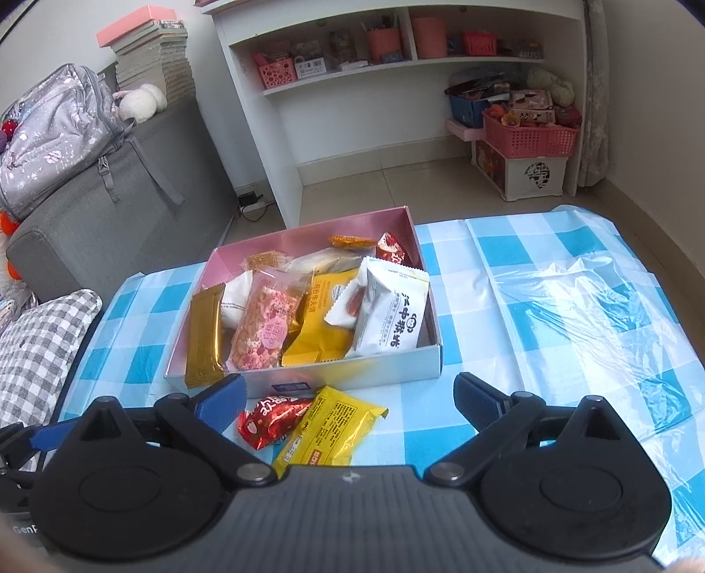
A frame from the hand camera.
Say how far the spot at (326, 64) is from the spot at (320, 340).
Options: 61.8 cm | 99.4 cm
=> 99.4 cm
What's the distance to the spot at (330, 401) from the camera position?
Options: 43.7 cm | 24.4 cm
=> 24.4 cm
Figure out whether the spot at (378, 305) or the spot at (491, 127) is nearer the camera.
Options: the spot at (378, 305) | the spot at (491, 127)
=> the spot at (378, 305)
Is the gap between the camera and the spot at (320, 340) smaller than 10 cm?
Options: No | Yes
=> No
